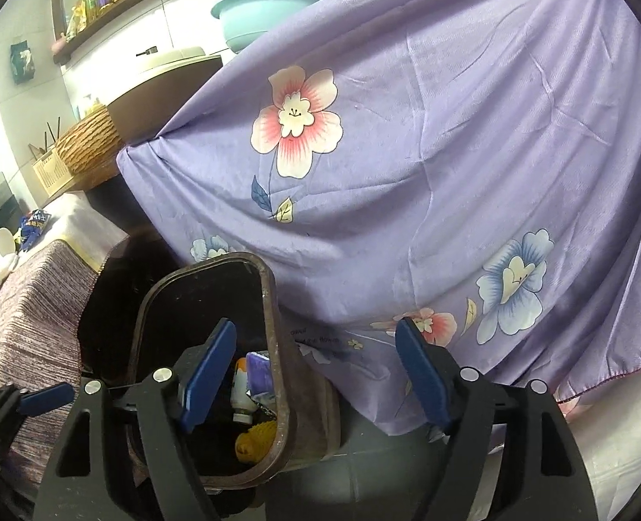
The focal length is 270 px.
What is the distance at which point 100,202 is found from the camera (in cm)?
52.1

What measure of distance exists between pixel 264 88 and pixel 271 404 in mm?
489

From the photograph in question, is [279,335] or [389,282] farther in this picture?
[389,282]

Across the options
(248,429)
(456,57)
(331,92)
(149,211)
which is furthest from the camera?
(149,211)

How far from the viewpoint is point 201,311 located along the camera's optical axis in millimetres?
410

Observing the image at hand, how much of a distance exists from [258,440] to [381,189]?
449 mm

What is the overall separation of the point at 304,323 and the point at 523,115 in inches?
20.38

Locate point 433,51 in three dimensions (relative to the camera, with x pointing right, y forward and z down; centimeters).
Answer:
(10.8, 17.5, -19.5)

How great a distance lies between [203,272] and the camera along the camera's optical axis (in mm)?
369

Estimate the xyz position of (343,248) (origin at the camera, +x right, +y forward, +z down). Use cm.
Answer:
(3.5, 39.8, -1.8)

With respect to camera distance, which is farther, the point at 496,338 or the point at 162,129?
the point at 162,129

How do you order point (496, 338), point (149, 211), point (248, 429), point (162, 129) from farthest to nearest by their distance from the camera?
point (149, 211) → point (248, 429) → point (162, 129) → point (496, 338)

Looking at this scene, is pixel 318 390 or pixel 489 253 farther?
pixel 318 390

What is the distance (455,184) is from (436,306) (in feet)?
0.62

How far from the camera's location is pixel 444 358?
0.280 ft

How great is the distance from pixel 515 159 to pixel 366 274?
26.1 cm

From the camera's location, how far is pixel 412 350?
0.10 meters

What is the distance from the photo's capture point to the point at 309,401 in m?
0.36

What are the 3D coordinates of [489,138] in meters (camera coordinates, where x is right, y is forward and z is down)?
(0.151, 0.181, -0.106)

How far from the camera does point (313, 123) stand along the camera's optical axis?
1.003 feet

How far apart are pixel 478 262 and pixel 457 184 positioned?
8.7cm

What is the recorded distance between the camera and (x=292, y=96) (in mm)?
309

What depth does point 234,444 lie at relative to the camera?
1.316ft
